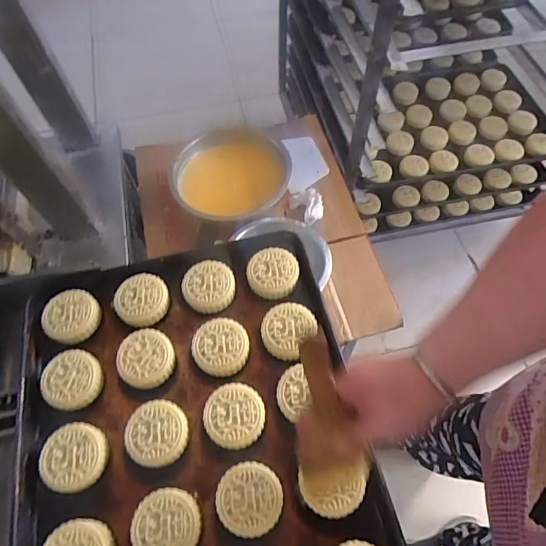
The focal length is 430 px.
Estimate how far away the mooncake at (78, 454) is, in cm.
49.8
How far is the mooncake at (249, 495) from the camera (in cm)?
47.6
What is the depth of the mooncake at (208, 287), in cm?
60.0
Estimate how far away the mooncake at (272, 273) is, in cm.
60.2
